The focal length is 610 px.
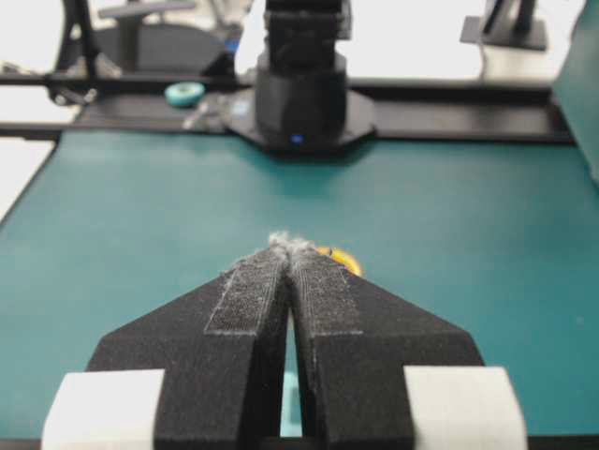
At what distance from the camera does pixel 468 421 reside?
0.079 metres

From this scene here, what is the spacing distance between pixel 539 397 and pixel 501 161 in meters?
0.292

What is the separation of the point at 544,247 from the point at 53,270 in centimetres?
37.5

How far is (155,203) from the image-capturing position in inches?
20.56

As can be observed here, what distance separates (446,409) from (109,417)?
44 mm

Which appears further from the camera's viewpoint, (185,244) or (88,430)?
(185,244)

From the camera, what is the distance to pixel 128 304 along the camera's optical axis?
1.378 ft

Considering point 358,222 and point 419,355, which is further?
point 358,222

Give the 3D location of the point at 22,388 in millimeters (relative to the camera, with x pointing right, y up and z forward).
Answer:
(-162, -92, 360)

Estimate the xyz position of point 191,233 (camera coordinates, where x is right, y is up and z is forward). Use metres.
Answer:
(-0.083, 0.000, 0.487)

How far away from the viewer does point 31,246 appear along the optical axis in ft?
1.553

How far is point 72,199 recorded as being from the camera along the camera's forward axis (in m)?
0.527

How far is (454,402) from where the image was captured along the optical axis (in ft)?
0.263

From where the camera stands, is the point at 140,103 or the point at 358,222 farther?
the point at 140,103

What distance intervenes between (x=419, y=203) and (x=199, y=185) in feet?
0.641

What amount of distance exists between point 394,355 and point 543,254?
0.419m

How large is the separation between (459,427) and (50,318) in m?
0.380

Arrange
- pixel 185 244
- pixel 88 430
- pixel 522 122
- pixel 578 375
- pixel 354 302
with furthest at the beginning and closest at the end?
pixel 522 122, pixel 185 244, pixel 578 375, pixel 354 302, pixel 88 430

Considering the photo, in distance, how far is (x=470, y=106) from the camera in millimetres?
670

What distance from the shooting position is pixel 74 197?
53.0 cm

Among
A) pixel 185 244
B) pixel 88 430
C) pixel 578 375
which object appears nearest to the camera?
pixel 88 430

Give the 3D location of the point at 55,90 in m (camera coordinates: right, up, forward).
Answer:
(-0.276, 0.165, 0.700)

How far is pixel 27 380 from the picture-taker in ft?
1.200
